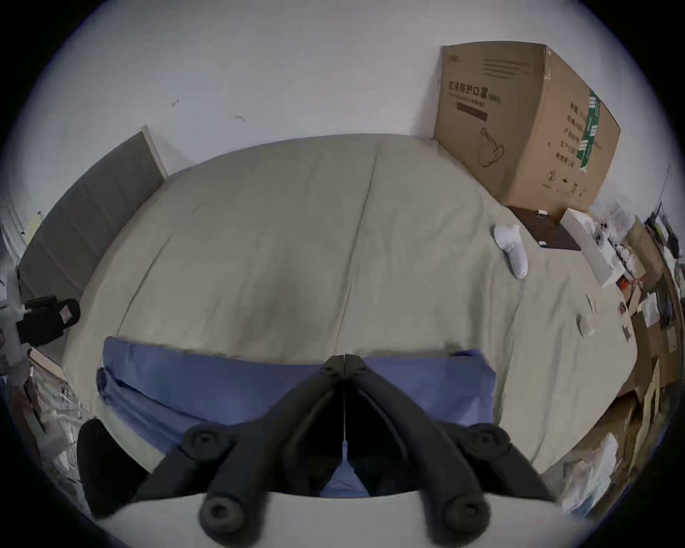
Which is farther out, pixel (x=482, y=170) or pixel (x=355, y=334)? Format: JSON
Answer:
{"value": "pixel (x=482, y=170)"}
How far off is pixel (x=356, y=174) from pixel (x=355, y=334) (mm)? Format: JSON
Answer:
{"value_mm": 432}
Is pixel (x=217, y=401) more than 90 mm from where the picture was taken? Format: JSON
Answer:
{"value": true}
